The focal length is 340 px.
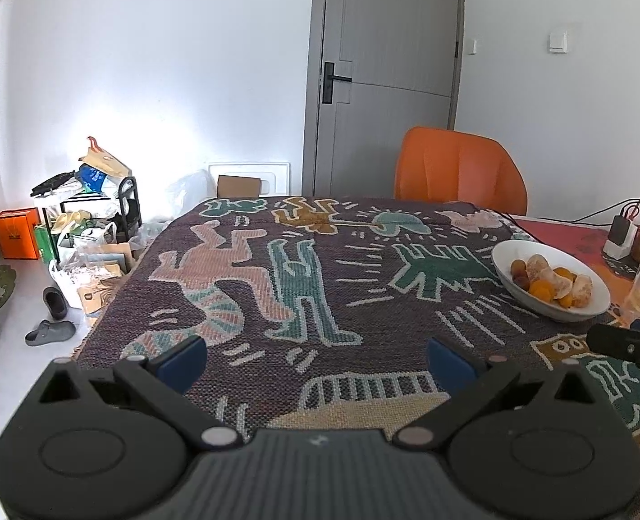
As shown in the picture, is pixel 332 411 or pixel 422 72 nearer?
pixel 332 411

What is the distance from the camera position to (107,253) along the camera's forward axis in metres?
1.236

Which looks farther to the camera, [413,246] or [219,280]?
[413,246]

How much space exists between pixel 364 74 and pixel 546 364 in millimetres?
1759

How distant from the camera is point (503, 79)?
50.06 inches

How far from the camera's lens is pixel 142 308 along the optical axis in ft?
1.133

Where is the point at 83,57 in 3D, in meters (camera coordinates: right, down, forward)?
(-1.408, -1.203, 1.347)

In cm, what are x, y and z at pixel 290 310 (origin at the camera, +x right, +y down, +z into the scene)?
(-3.2, 5.6, 37.1)

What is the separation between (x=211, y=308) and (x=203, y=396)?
0.122 m

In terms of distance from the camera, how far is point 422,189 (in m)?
0.936

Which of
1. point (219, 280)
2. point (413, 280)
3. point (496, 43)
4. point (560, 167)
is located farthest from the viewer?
point (496, 43)

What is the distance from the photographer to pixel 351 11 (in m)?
1.454

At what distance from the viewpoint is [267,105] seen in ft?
5.492

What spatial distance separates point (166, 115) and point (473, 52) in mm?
1763

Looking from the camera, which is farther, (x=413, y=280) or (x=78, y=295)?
(x=78, y=295)

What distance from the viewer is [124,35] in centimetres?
134.4

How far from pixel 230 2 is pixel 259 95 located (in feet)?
1.920

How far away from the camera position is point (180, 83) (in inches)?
60.94

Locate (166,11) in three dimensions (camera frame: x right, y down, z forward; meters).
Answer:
(-0.848, -1.370, 1.324)

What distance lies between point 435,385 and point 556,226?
718mm

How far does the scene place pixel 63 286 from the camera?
1.139 m

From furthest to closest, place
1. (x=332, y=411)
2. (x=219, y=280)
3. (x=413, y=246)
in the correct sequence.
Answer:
(x=413, y=246) > (x=219, y=280) > (x=332, y=411)

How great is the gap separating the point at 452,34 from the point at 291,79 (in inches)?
39.57
